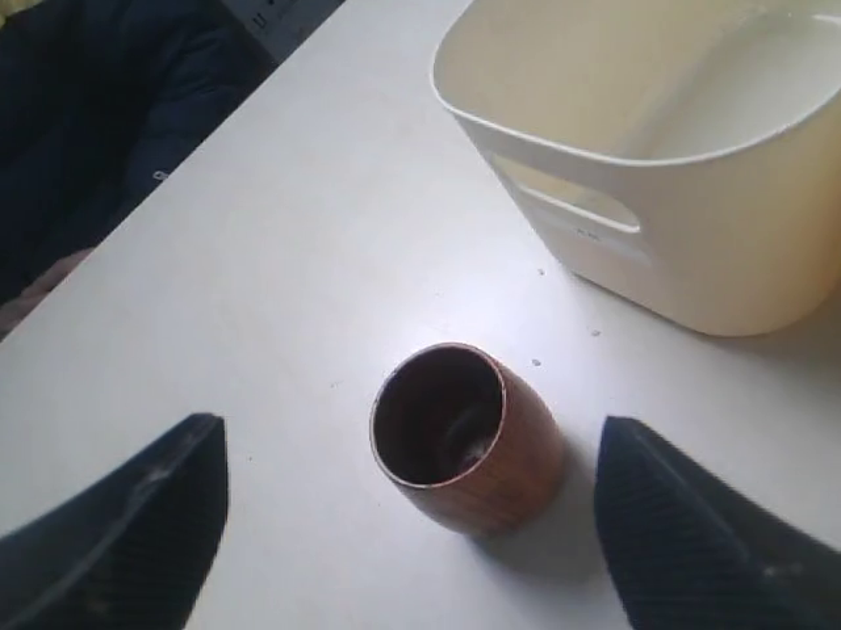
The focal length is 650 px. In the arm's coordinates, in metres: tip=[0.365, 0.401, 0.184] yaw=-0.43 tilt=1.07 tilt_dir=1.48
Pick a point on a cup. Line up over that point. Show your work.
Cup: at (460, 437)
Going straight down, the gripper lands at: (664, 617)
Gap right in the picture: about -0.078 m
Gap up in the picture: about 0.084 m
Picture right, in the arm's axes = (cos(yaw), sin(yaw)) = (cos(-0.43), sin(-0.43)) = (0.909, -0.417)
Picture up, in the arm's axes = (-sin(yaw), cos(yaw)) = (0.417, 0.909)
Move = gap right * picture right + gap up * picture up = -0.078 * (0.909, -0.417) + 0.084 * (0.417, 0.909) = (-0.036, 0.109) m
Target = tip + move = (0.365, 0.401) + (-0.036, 0.109) = (0.329, 0.510) m
Distance to move = sqrt((-0.036)^2 + 0.109^2) = 0.115 m
Lined up to begin with (within 0.02 m)? 0.115 >= 0.02, so no
